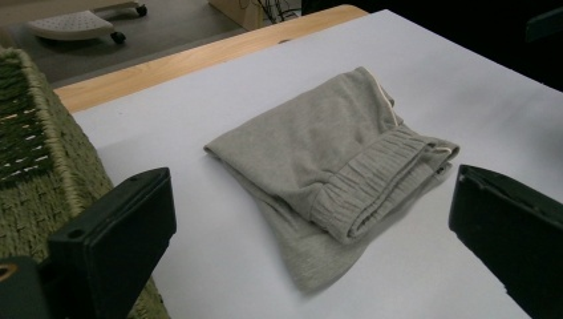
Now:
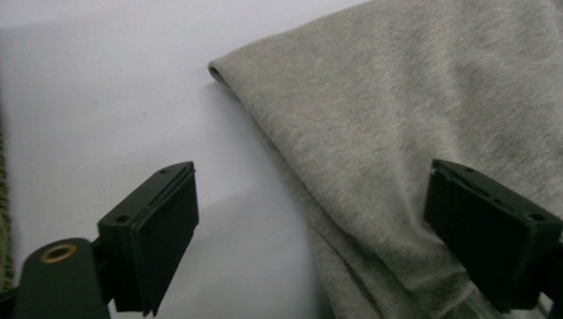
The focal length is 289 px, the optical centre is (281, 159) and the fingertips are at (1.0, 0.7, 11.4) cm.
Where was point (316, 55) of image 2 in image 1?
[250, 135]
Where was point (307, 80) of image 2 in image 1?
[247, 145]
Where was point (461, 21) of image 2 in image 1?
[309, 112]
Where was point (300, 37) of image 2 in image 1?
[242, 129]
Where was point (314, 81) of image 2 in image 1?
[250, 145]
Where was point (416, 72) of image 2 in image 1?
[293, 135]
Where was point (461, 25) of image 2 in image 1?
[310, 114]
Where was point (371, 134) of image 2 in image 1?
[276, 161]
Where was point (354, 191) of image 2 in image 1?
[270, 178]
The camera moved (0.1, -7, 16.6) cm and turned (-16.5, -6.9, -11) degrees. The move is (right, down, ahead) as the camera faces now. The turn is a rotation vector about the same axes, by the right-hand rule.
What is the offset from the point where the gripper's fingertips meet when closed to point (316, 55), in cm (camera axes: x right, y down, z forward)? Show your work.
Same point in image 1: (250, 135)
Lens distortion: small
Without the rotation = (250, 135) rotated by (16.5, 6.9, 11) degrees = (298, 45)
Parallax in x = 298 − 316 = -18 px
Pixels from centre = 298 − 281 = 17 px
Depth = (focal length × move right − pixels from centre × move ahead) / parallax = (289 × 0.1 − 17 × 16.6) / (-18) = (28.9 − 282.2) / (-18) = -253.3 / (-18) = 14.1 cm
Right of the camera = (x − centre x) × depth / focal length = (316 − 281) × 14.1 / 289 = 1.7 cm
Down from the camera = (y − centre y) × depth / focal length = (55 − 159) × 14.1 / 289 = -5.1 cm
From the fingertips = (right, down, depth) − fingertips = (1.7, -5.1, 14.1) − (1.0, 0.7, 11.4) = (0.7, -5.8, 2.7) cm
Between the fingers? no
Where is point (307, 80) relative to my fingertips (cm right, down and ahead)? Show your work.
Same point in image 1: (247, 145)
Lens distortion: small, but the parallax is too slight for a reliable depth
Depth by eye ≈ 13.1 cm
Right of the camera = (x − centre x) × depth / focal length = (307 − 281) × 13.1 / 289 = 1.2 cm
Down from the camera = (y − centre y) × depth / focal length = (80 − 159) × 13.1 / 289 = -3.6 cm
From the fingertips = (right, down, depth) − fingertips = (1.2, -3.6, 13.1) − (1.0, 0.7, 11.4) = (0.2, -4.3, 1.7) cm
Between the fingers? no
